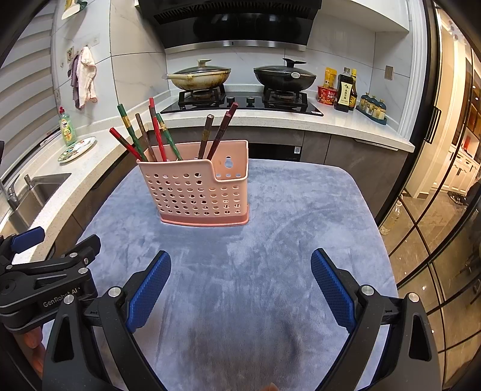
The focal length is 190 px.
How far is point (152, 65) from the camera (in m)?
0.789
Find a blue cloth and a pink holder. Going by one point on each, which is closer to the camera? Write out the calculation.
Blue cloth: pixel (241, 315), depth: about 23.0 cm
Pink holder: pixel (194, 193), depth: about 30.1 cm
Depths: 23.0 < 30.1
Closer: blue cloth
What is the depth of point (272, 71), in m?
0.681
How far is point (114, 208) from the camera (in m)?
0.394
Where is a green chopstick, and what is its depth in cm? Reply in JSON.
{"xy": [126, 120], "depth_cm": 21.1}
